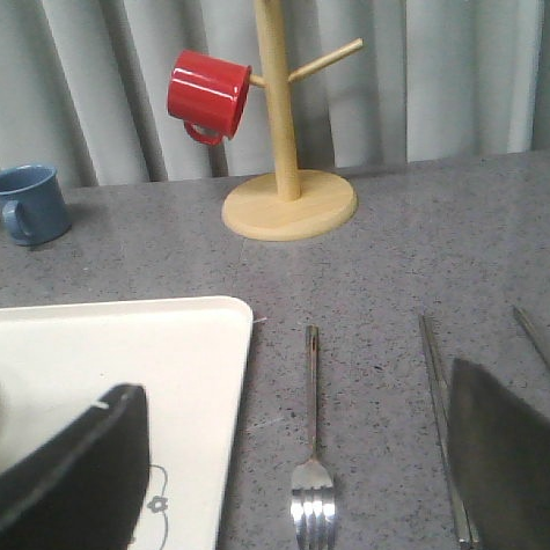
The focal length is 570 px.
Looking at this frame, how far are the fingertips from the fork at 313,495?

23.5 cm

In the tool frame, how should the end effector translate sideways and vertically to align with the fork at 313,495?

0.9 cm to the right / 16.8 cm down

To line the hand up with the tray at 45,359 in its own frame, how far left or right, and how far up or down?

19.7 cm to the left / 15.7 cm down

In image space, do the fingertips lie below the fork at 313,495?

no

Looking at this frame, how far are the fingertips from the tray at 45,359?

38.9 cm

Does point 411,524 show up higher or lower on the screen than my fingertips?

lower

